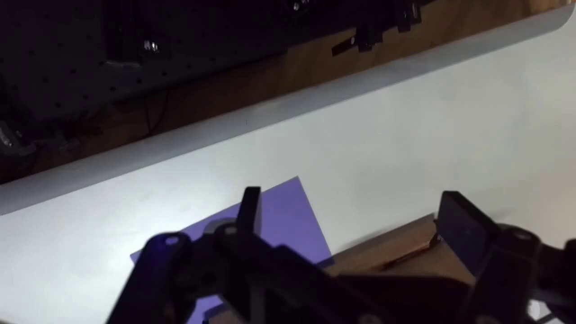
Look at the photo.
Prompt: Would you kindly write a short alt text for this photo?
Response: A dark gripper hovers over a pale work surface in a wrist-camera view.

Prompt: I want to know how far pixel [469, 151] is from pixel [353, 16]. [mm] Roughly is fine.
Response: 306

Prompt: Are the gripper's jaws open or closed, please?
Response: Open

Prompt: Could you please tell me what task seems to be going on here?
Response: Reaching toward items on a tabletop

